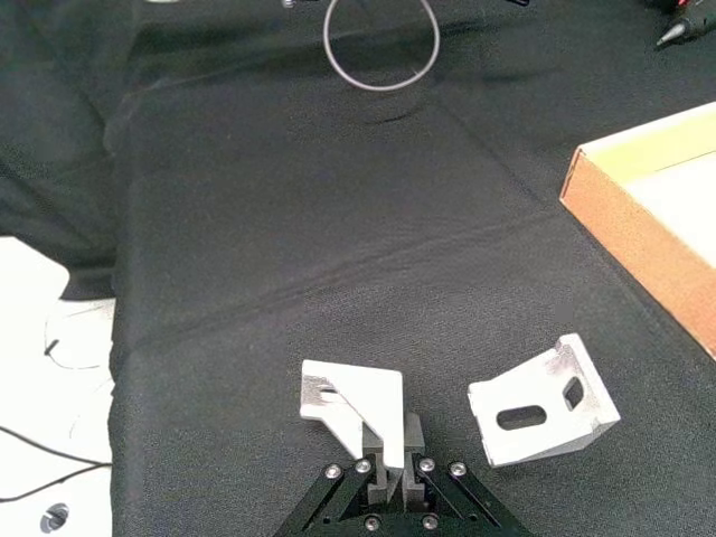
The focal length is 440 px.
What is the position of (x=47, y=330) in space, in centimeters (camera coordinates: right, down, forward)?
(-78.8, 15.6, 111.2)

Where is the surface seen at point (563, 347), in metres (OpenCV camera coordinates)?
(0.081, 0.031, 0.172)

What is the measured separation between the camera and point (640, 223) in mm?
218

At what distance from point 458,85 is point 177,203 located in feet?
0.780

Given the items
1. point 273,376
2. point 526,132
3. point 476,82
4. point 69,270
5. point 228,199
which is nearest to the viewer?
point 273,376

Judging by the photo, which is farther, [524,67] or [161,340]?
[524,67]

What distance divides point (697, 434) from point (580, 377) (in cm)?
7.0

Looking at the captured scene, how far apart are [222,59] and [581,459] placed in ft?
1.362

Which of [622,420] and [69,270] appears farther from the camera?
[69,270]

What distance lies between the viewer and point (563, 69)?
0.365m

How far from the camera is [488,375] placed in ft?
0.682

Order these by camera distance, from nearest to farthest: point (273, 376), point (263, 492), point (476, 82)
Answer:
point (263, 492) → point (273, 376) → point (476, 82)

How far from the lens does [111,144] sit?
0.361 meters

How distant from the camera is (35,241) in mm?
1008

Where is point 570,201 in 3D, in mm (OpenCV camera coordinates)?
(128, -41, 264)

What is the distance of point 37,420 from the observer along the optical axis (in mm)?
972

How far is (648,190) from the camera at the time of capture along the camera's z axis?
0.892 ft

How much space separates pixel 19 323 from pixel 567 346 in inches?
53.67

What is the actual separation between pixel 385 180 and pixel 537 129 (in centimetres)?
12.2

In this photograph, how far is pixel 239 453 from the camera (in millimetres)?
194

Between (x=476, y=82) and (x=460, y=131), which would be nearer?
(x=460, y=131)

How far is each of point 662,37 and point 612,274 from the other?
0.263m

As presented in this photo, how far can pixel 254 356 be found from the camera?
222 millimetres
